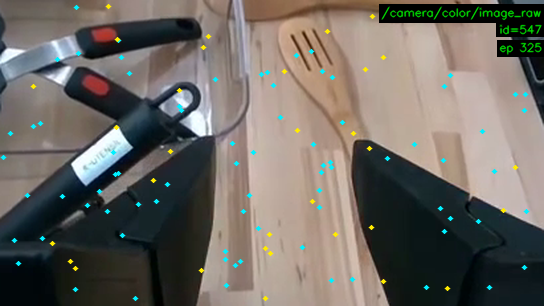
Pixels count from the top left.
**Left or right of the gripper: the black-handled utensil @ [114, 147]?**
left

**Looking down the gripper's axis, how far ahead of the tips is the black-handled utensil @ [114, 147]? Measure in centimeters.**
6.4 centimeters

